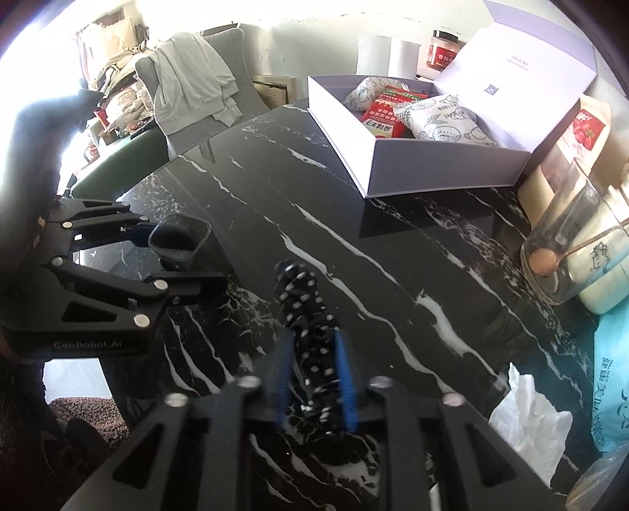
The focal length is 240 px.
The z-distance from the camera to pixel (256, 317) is 15cm.
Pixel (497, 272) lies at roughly 16cm from the camera.
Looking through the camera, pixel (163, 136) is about 72cm away.
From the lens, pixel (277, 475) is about 10cm away.
